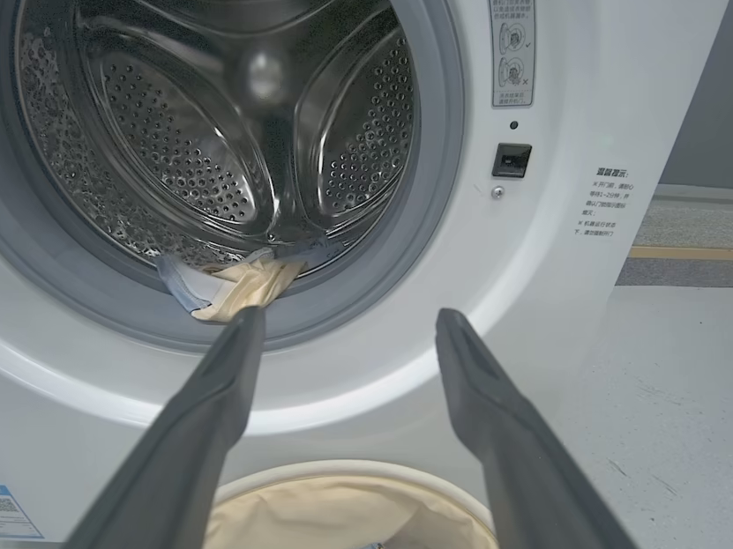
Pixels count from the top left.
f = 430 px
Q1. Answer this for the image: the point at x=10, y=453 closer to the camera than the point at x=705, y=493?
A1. yes

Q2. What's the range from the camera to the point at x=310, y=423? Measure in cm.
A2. About 37.9 centimetres from the camera.

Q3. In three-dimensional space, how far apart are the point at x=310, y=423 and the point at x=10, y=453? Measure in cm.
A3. Somewhere around 28.1 centimetres.

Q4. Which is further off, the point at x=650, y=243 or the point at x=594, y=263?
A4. Farther: the point at x=650, y=243

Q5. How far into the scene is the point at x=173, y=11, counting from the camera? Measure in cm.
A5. 50.5 centimetres.

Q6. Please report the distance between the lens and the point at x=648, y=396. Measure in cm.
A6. Approximately 76.3 centimetres.

